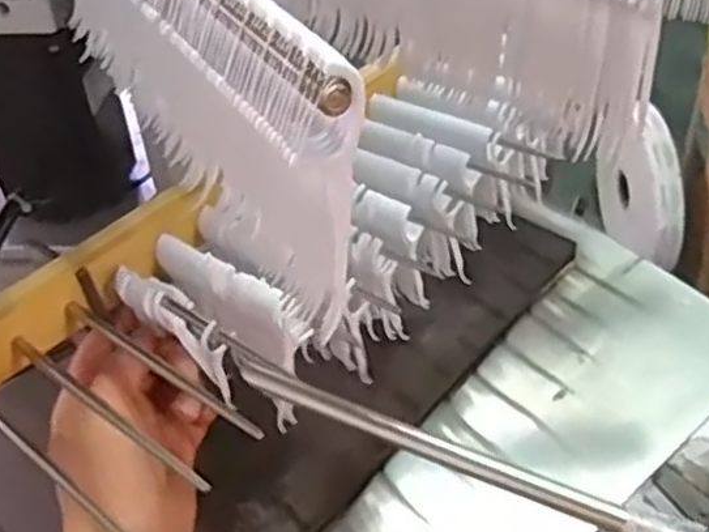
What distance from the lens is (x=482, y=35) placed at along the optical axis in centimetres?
26.2

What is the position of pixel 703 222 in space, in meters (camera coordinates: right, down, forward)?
(0.718, -0.089, 1.646)

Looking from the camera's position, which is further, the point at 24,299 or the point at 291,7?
the point at 24,299

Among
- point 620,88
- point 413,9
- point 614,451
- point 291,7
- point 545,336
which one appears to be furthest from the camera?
point 545,336

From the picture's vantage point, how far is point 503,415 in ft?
1.59

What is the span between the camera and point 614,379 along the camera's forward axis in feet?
1.65

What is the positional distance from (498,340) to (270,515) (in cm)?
17.8

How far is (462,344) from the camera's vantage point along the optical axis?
51.3 centimetres

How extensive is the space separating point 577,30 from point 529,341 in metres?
0.32

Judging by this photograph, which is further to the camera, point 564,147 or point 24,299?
point 24,299

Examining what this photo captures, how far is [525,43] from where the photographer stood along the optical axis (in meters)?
0.25

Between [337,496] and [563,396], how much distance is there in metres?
0.15

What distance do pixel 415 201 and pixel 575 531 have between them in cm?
19.2

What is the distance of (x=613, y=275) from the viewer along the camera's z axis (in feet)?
1.84

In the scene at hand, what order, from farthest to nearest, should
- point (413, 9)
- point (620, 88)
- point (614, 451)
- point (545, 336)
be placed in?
1. point (545, 336)
2. point (614, 451)
3. point (413, 9)
4. point (620, 88)

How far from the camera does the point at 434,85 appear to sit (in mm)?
280

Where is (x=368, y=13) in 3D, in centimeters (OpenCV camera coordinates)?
(0.5, -9.3, 29.1)

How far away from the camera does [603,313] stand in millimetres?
539

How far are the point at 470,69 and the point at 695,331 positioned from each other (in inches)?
12.99

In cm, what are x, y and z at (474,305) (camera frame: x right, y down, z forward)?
(7.8, 2.5, 52.8)

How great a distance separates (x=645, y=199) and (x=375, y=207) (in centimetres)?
149.3

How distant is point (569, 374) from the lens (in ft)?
1.65

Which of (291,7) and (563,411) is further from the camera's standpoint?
(563,411)
